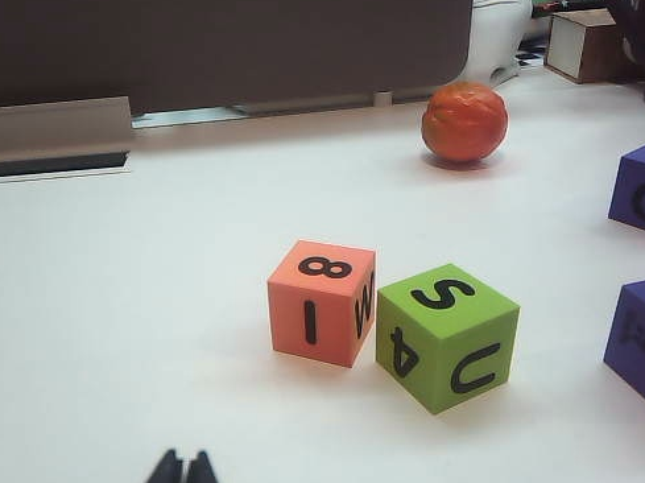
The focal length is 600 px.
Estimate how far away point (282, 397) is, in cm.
33.0
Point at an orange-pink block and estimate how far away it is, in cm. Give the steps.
Pixel: (322, 283)
Edge pixels: (312, 357), (329, 245)
Apparent span = √((329 - 312)² + (357 - 245)²) = 113 px
Actual span ≈ 6.8 cm
Distance from the camera = focal length × actual span / apparent span = 600 × 6.8 / 113 = 36.1 cm
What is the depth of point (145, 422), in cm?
32.2
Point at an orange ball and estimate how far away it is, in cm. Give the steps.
Pixel: (466, 119)
Edge pixels: (464, 82), (464, 161)
Apparent span = 161 - 82 = 79 px
Actual span ≈ 7.3 cm
Distance from the camera = focal length × actual span / apparent span = 600 × 7.3 / 79 = 55.4 cm
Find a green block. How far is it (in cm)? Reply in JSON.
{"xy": [445, 326], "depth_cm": 29.2}
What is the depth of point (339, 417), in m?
0.313
